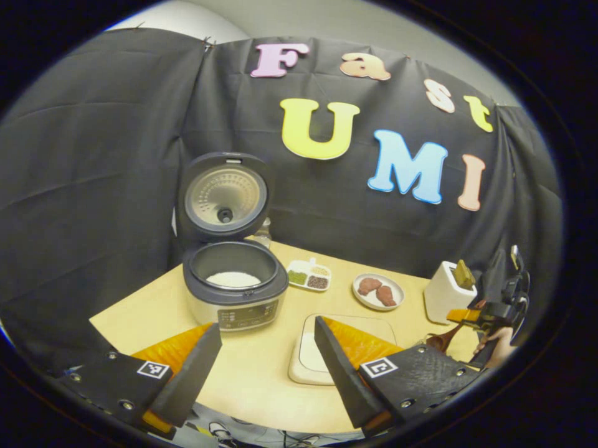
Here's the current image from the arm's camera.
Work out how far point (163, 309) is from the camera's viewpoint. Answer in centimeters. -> 40.4 centimeters
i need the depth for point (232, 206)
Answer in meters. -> 0.509 meters
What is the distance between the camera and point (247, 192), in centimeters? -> 50.3 centimeters
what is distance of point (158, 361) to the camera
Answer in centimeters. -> 6.0 centimeters
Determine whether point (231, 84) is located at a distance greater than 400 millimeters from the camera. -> yes
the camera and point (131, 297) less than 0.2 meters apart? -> no
